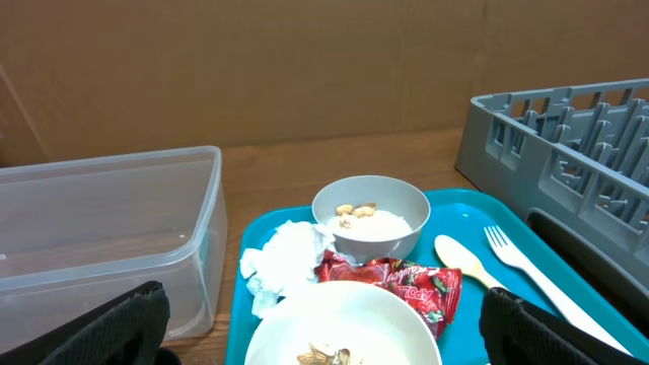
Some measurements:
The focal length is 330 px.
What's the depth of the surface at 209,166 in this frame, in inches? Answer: 14.2 in
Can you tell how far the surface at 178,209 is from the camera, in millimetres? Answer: 381 mm
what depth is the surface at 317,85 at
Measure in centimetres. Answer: 57.2 cm
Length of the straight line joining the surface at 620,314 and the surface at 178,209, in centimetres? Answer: 42.5 cm
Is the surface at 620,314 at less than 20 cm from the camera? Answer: no
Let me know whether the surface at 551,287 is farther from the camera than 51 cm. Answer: no
